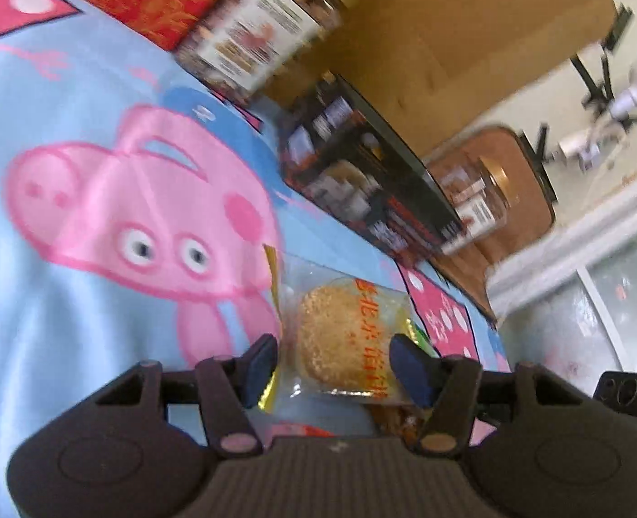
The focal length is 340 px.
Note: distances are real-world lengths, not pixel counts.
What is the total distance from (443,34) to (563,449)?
45.4cm

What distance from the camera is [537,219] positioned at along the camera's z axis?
592 mm

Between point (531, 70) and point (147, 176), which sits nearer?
point (147, 176)

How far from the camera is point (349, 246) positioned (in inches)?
11.23

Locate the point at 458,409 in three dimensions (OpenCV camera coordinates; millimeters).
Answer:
(32, 35, 67)

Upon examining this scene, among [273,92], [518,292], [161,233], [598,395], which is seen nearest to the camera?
[161,233]

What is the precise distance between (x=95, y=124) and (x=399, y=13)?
1.187 ft

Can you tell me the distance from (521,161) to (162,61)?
541 mm

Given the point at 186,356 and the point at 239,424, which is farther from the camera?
the point at 186,356

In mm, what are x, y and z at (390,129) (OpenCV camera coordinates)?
(82, -149, 363)

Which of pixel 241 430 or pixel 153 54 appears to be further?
pixel 153 54

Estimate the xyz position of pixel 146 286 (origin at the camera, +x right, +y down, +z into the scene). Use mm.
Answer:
(-69, 11, 123)

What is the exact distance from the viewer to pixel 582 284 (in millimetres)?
571

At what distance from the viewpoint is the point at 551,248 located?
2.105ft

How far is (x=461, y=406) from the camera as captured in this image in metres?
0.068

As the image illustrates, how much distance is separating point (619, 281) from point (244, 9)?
798 mm

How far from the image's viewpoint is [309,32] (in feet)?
0.763

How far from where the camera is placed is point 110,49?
16.7cm

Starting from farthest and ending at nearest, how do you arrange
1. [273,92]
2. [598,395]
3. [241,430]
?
[273,92] > [598,395] > [241,430]

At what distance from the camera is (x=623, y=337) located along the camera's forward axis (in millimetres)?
456

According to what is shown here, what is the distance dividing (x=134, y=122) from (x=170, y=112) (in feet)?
0.119

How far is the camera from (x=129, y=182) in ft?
0.458

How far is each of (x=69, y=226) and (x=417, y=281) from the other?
0.341m
